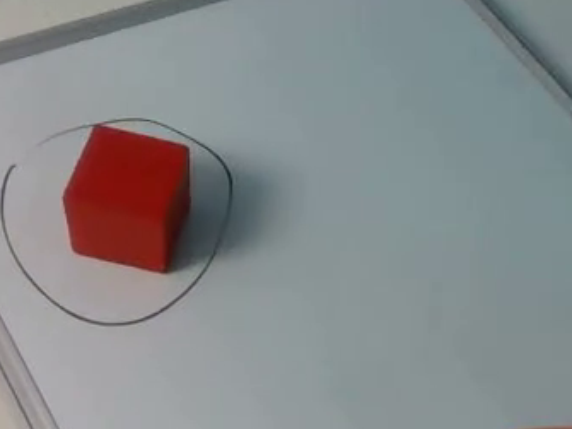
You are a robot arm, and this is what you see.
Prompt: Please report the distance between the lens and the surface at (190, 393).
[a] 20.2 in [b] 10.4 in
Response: a

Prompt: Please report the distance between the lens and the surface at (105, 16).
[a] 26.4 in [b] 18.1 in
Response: a

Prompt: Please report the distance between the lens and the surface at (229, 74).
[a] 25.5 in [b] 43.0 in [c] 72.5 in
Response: a

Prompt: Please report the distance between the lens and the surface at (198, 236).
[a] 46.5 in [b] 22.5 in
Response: b

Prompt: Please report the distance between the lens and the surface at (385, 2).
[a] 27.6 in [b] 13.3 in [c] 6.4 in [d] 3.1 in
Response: a

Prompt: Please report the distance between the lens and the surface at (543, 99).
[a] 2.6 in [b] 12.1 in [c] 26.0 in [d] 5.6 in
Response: c

